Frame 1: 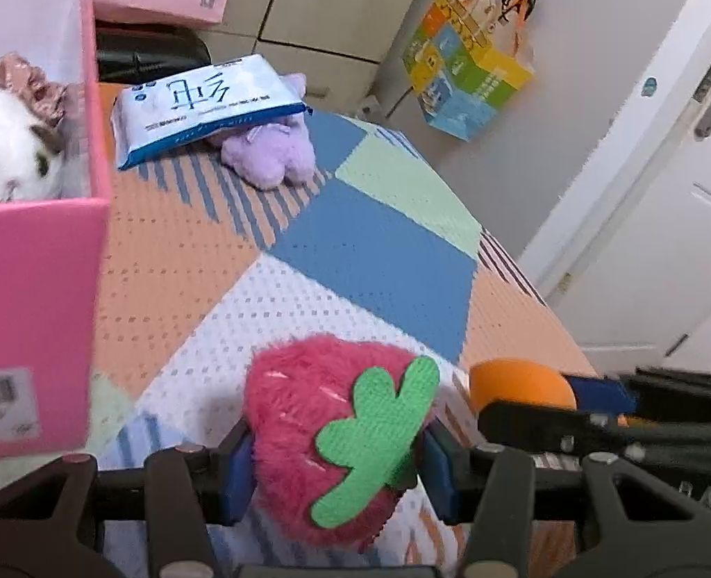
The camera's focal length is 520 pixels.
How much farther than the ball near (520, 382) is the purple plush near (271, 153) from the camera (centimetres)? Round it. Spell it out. twelve centimetres
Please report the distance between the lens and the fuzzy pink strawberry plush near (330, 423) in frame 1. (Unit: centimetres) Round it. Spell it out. thirteen centimetres
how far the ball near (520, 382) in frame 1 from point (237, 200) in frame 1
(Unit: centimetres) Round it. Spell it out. twenty centimetres
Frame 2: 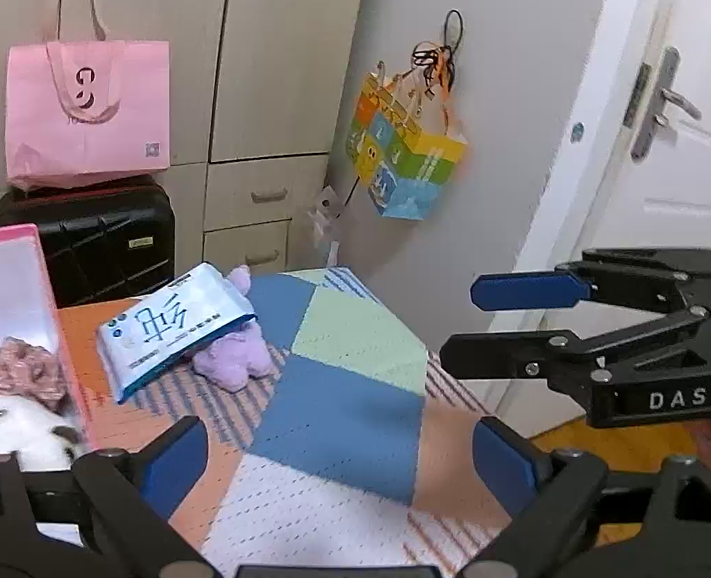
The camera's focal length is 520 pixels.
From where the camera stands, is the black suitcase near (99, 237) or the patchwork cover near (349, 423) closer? the patchwork cover
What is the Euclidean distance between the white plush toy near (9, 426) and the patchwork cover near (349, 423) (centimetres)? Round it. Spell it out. twenty-five centimetres
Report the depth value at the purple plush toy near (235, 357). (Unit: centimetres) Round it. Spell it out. forty centimetres
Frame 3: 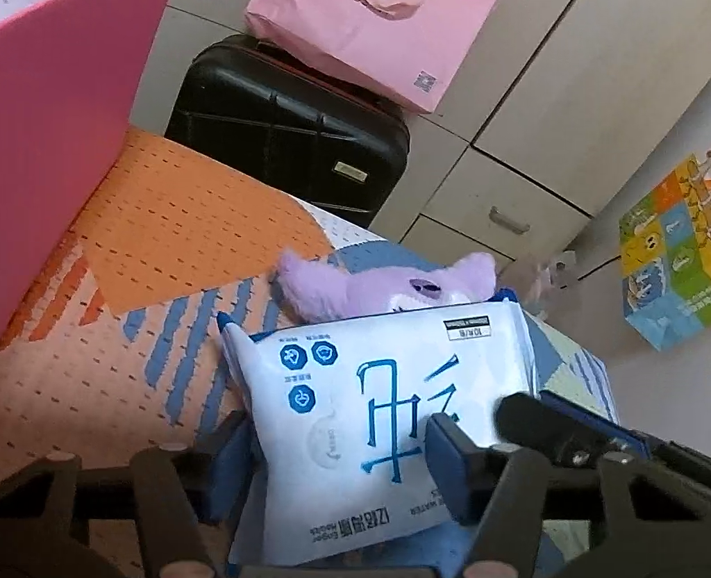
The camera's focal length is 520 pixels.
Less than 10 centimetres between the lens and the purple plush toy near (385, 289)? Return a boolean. false
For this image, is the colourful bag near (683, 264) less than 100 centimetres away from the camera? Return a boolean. true
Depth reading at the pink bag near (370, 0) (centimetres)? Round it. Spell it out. sixty-seven centimetres
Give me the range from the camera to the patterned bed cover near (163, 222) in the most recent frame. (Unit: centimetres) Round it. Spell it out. twenty-one centimetres
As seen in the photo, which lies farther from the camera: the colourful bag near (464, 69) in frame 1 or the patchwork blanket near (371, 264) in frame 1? the colourful bag
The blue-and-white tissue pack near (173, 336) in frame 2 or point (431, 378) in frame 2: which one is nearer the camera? the blue-and-white tissue pack near (173, 336) in frame 2
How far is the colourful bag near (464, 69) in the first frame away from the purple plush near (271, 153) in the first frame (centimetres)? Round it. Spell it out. sixty-five centimetres
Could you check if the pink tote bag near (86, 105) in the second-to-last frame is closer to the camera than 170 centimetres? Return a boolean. true
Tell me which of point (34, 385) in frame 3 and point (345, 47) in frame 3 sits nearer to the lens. point (34, 385) in frame 3
